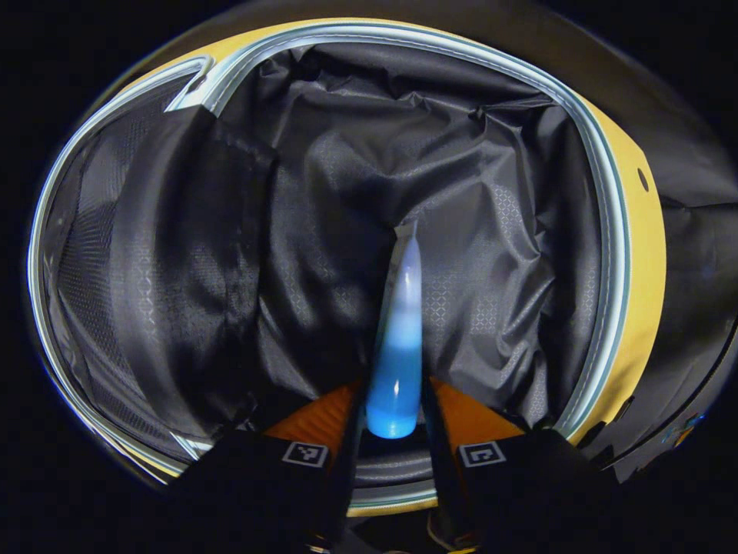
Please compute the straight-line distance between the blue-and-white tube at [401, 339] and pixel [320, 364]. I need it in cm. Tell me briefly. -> The distance is about 4.9 centimeters.
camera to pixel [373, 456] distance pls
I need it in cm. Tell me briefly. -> 10.3 centimeters.
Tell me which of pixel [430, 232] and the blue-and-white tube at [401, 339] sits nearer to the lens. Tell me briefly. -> It looks like the blue-and-white tube at [401, 339] is nearer.
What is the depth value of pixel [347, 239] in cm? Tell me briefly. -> Estimated at 12.2 centimeters.
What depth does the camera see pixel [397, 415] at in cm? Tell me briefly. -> That's 10.2 centimeters.
